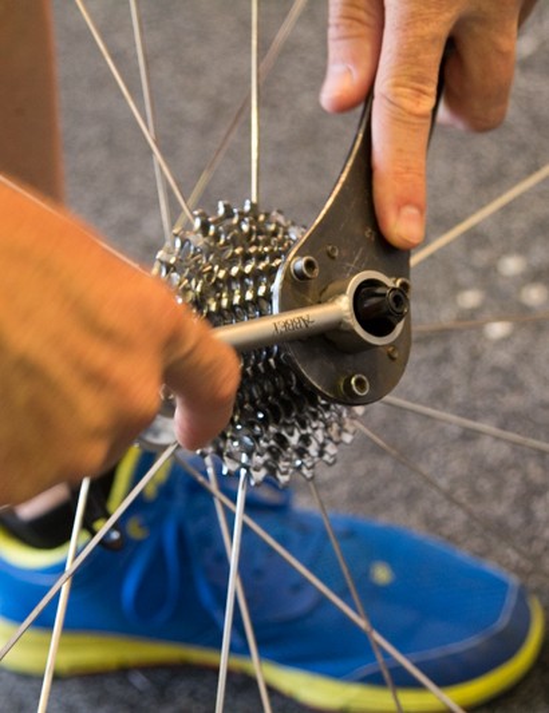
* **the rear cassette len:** 10.8 centimeters
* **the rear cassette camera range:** 58.2 centimeters
